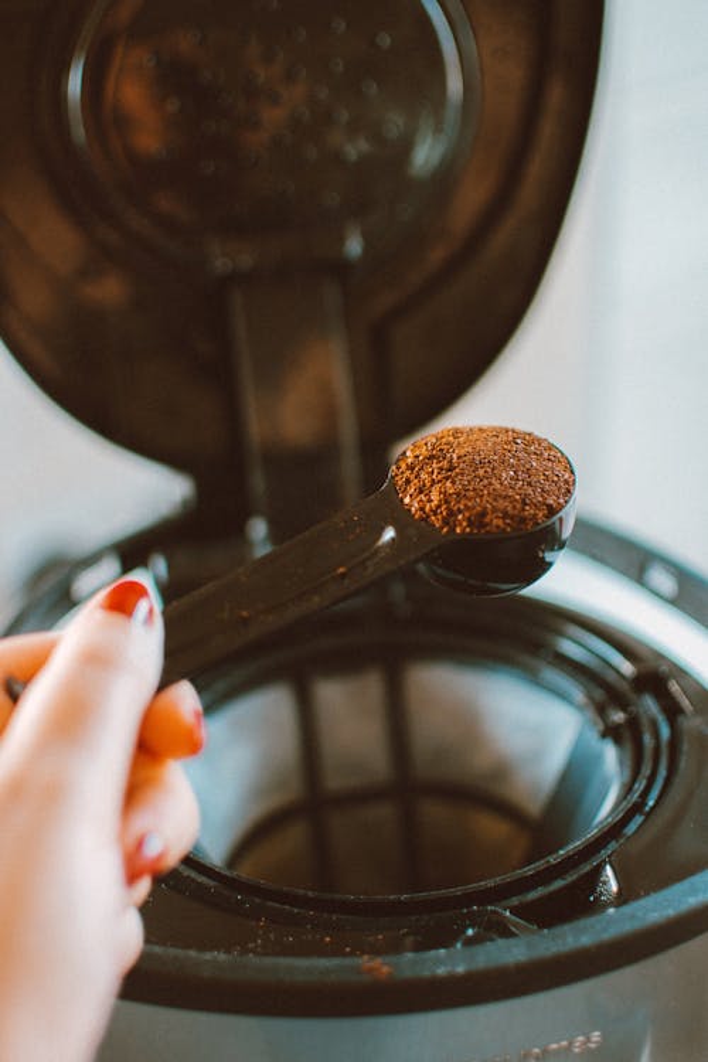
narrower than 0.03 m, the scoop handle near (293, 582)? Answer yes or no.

Yes

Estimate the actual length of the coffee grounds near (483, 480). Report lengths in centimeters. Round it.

4 cm

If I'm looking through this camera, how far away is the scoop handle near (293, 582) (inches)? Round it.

12 in

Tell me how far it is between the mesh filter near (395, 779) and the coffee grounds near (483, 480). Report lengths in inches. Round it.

5 in

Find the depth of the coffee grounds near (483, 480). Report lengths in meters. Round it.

0.29 m

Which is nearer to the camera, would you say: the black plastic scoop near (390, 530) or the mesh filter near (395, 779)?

The black plastic scoop

